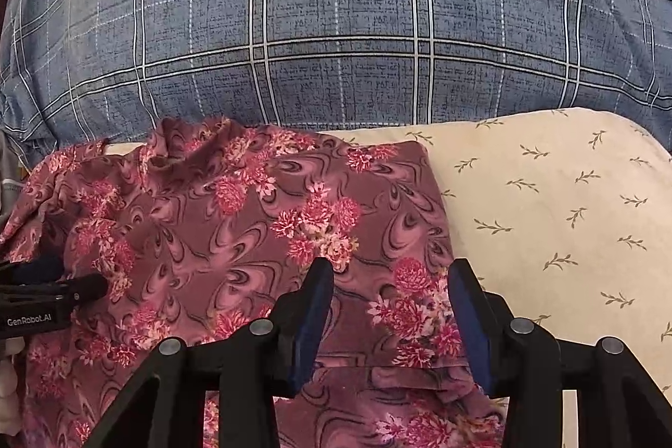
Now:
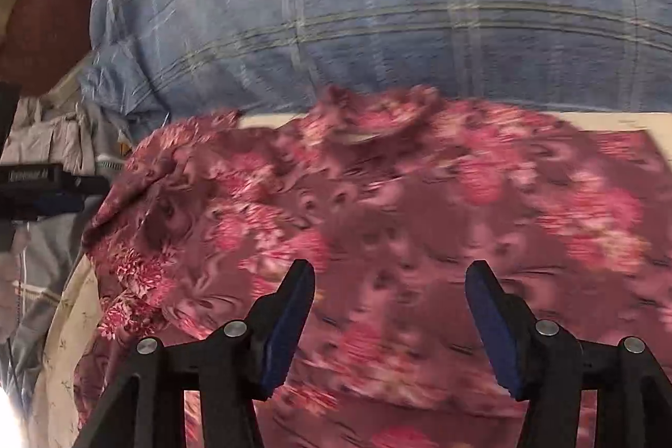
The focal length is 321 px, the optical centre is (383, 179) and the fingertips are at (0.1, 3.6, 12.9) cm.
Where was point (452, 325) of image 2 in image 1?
[196, 303]
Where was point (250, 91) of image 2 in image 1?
[113, 123]
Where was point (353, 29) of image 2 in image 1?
[179, 69]
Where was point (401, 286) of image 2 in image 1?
[172, 275]
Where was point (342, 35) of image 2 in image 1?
[172, 74]
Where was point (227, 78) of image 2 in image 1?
[96, 111]
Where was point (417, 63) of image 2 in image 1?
[227, 96]
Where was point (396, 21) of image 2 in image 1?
[210, 61]
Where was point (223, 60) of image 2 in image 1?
[92, 95]
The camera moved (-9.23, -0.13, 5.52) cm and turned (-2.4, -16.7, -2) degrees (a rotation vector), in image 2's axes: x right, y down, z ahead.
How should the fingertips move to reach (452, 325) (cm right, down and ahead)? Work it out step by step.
In image 1: (196, 303)
Lens distortion: too large to triangulate
Depth by eye ≈ 12.3 cm
Right of the camera ≈ 2.9 cm
Down from the camera ≈ 6.2 cm
From the fingertips = (right, down, depth) − fingertips = (2.9, 6.2, 12.3) − (0.1, 3.6, 12.9) = (2.8, 2.6, -0.6) cm
If I closed now, would that point be between the fingertips? no
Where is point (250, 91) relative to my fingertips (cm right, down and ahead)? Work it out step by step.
In image 1: (113, 123)
Lens distortion: too large to triangulate
Depth by eye ≈ 29.1 cm
Right of the camera ≈ -13.1 cm
Down from the camera ≈ -8.7 cm
From the fingertips = (right, down, depth) − fingertips = (-13.1, -8.7, 29.1) − (0.1, 3.6, 12.9) = (-13.2, -12.3, 16.2) cm
If I closed now, would that point be between the fingertips? no
